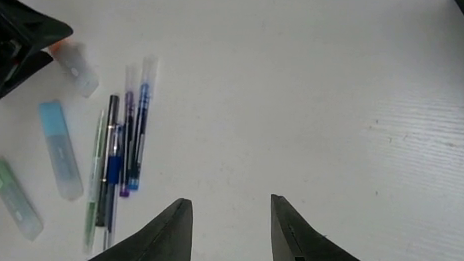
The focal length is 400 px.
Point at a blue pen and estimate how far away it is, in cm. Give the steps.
Location: (150, 62)
Endpoints: (134, 190), (151, 55)
Size in pixels = √((151 - 134)² + (190 - 55)²) = 136 px
Real size ≈ 14.5 cm
Distance = focal length · real size / size in pixels = 400 · 14.5 / 136 = 42.6 cm
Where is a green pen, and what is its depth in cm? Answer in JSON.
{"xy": [99, 140], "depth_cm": 42.8}
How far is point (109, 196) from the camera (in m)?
0.406
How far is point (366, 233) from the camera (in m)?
0.314
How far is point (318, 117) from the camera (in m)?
0.344
